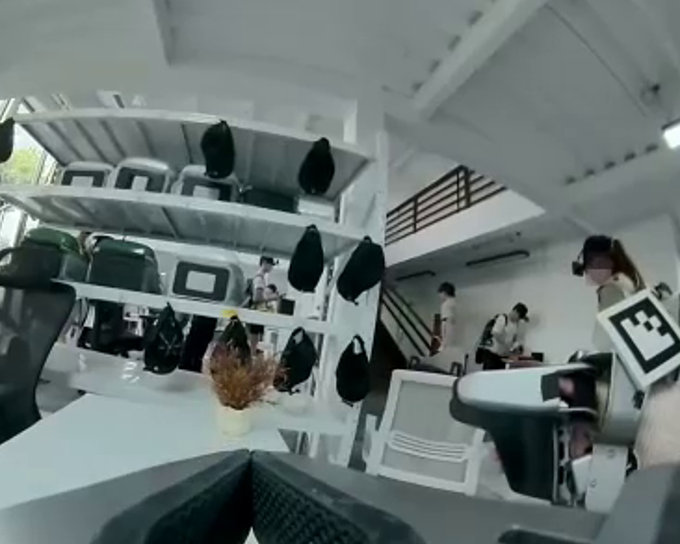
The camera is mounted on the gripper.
depth reading for point 240,238 - 147.9 centimeters
point 402,236 camera range - 583.6 centimeters
more distant: point 404,117 or point 441,381 - point 404,117
viewer distance to point 151,336 - 81.1 centimeters
point 13,346 distance from viewpoint - 50.4 centimeters
point 404,117 → point 240,238 length - 161.5 centimeters
point 235,333 distance from lens - 94.6 centimeters
